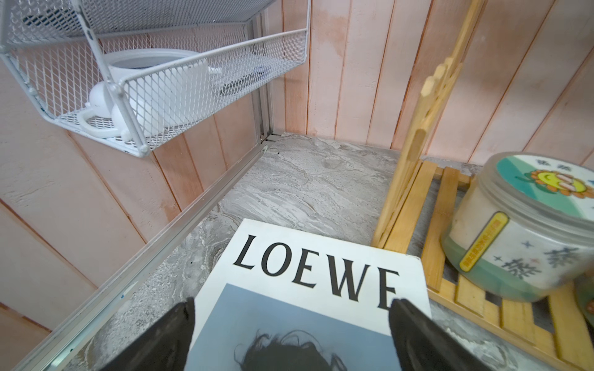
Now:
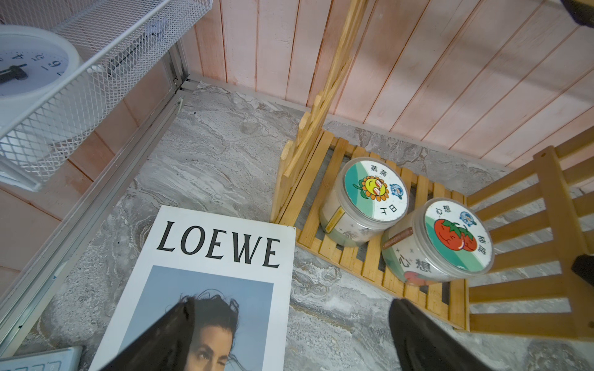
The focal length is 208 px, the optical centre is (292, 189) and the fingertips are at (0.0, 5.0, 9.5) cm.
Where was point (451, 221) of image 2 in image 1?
out of view
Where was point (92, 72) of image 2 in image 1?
[210, 72]
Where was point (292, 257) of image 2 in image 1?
[426, 299]
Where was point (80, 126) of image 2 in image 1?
[188, 117]
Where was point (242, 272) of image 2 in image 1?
[347, 313]
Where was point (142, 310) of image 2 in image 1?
[205, 348]
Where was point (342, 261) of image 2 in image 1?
[506, 324]
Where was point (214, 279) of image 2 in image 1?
[305, 316]
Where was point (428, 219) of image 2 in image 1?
out of view
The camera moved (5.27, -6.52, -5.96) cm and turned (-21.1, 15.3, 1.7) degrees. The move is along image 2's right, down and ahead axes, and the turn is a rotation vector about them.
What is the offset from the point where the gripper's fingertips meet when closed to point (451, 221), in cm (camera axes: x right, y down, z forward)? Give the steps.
In image 1: out of view, so can't triangulate
Estimated depth ≈ 22.5 cm
Right of the camera ≈ 17.2 cm
Down from the camera ≈ 3.2 cm
From the fingertips = (right, down, depth) - fingertips = (17.2, 3.2, 22.5) - (0.0, 5.0, 9.5) = (17.2, -1.8, 13.0) cm
Between the fingers? no
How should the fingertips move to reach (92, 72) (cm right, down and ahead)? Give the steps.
In image 1: (210, 72)
Lens distortion: small
With the camera's turn undone = (210, 72) rotated by (21.1, -15.3, -1.7) degrees = (71, -106)
Parallax in y = -106 - 72 = -178 px
Pixels from centre = -106 - 189 = -295 px
Depth = (focal length · move down - pixels from centre · move ahead) / parallax = (208 · (-6.52) - (-295) · (-5.96)) / (-178) = (-1356.16 - 1758.2) / (-178) = -3114.36 / (-178) = 17.5 cm
Right of the camera ≈ -16.8 cm
Down from the camera ≈ -9.2 cm
From the fingertips = (right, down, depth) - fingertips = (-16.8, -9.2, 17.5) - (0.0, 5.0, 9.5) = (-16.8, -14.2, 8.0) cm
Between the fingers? no
